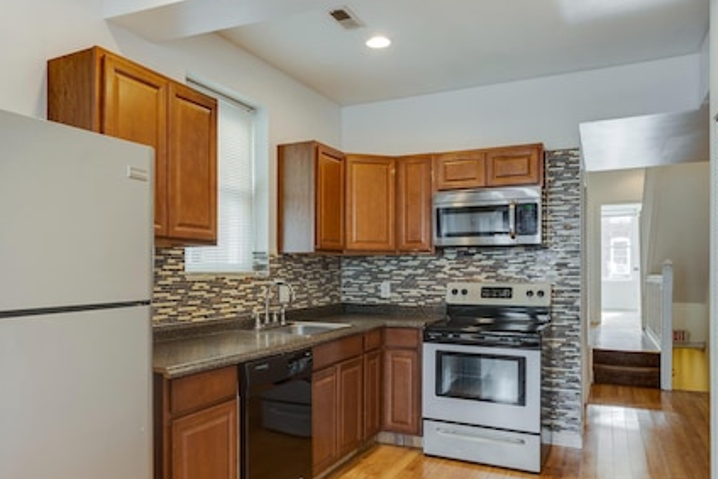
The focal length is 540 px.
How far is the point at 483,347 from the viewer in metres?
3.71

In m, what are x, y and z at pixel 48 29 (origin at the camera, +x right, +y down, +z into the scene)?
(-1.34, -0.90, 2.29)

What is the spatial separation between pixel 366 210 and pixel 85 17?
2.42 meters

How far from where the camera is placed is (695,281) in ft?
24.9

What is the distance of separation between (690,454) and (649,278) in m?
4.46

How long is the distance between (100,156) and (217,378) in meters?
1.12

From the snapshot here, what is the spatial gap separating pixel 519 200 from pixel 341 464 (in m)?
2.28

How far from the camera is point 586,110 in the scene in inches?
167

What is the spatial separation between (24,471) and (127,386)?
41 cm

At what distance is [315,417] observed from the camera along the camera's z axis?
10.4 ft

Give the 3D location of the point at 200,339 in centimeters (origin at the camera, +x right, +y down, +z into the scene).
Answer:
(-89, 56, 296)

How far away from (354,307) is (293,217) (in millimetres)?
1255

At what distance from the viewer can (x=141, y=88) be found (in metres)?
2.38

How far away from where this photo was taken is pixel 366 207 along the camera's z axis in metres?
4.34

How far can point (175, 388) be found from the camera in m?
2.09

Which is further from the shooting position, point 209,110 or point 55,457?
point 209,110

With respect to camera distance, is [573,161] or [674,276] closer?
[573,161]

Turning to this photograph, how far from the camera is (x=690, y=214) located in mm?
6636

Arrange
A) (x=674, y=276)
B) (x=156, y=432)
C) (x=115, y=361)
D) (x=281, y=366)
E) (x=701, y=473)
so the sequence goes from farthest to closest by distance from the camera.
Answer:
1. (x=674, y=276)
2. (x=701, y=473)
3. (x=281, y=366)
4. (x=156, y=432)
5. (x=115, y=361)

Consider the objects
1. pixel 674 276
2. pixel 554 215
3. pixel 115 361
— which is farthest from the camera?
pixel 674 276

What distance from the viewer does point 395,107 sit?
15.9 ft

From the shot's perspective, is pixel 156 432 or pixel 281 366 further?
pixel 281 366

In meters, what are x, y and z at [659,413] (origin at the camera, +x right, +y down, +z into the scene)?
(2.71, 1.59, 5.05)
